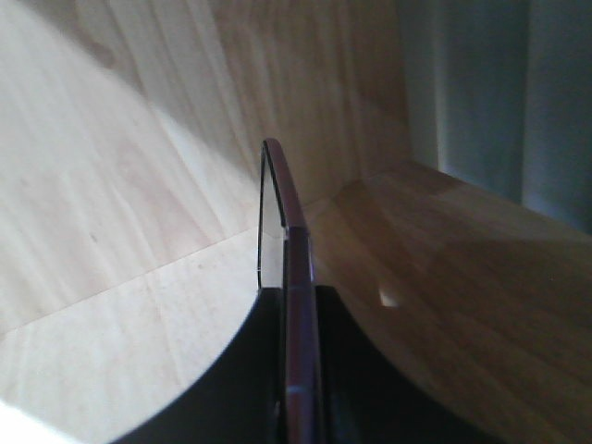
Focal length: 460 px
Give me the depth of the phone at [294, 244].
4.9 inches

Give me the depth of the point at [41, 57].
7.9 inches

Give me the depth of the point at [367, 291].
8.0 inches

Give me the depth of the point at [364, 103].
10.8 inches

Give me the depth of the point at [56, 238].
9.2 inches

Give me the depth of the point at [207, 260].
10.1 inches

